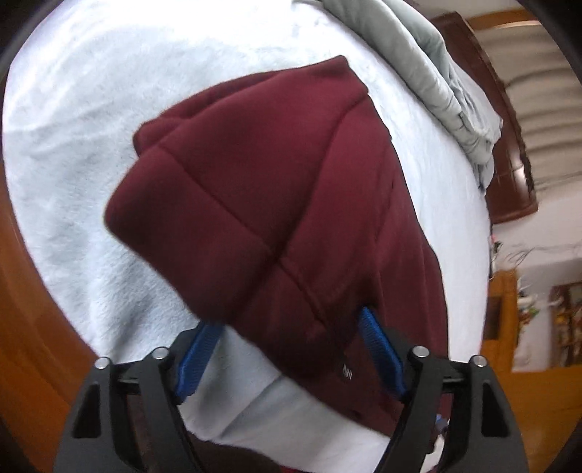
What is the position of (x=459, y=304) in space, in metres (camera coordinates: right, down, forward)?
(0.377, 0.122, 0.381)

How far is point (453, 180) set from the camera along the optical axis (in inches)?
20.54

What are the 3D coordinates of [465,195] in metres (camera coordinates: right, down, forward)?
(0.677, -0.207, 0.649)

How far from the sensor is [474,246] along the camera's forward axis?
2.009ft

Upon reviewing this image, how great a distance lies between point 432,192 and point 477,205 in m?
0.936

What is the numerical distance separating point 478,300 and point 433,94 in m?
0.712

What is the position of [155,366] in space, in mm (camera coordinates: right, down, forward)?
(-46, 40, 58)

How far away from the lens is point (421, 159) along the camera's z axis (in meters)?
0.301

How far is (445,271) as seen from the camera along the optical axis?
0.310 meters

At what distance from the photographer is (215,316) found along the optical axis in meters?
0.098

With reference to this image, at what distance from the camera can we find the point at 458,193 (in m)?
0.543

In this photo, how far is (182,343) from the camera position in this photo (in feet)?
0.249

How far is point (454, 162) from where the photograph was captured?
0.617 metres

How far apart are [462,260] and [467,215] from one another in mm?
270

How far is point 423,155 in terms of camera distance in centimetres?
31.5
